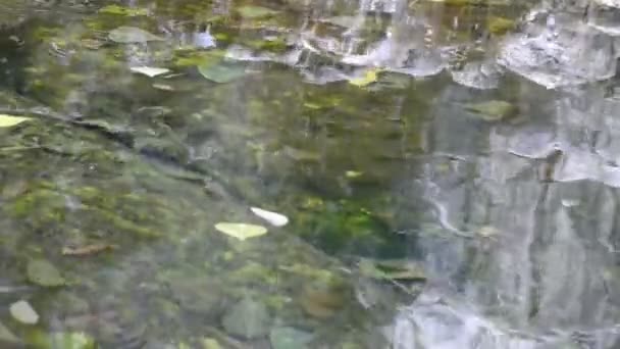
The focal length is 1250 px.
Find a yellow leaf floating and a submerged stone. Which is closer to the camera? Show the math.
Yellow leaf floating: pixel (241, 230), depth ≈ 156.0 cm
Submerged stone: pixel (247, 319), depth ≈ 138.2 cm
Compare the depths: 138.2 < 156.0
Closer to the camera: submerged stone
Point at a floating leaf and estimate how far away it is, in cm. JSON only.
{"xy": [392, 269], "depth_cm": 152.4}
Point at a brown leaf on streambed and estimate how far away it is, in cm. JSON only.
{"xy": [87, 249], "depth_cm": 147.4}
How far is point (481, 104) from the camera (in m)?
2.10
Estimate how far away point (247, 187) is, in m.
1.69
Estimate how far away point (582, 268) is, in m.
1.57
